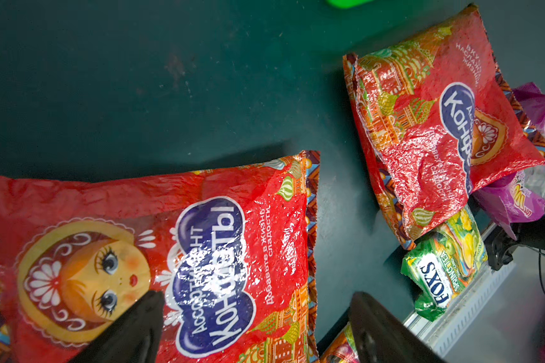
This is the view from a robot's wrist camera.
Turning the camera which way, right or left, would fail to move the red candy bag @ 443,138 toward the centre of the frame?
left

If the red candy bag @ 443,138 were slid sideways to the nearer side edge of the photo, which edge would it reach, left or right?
right

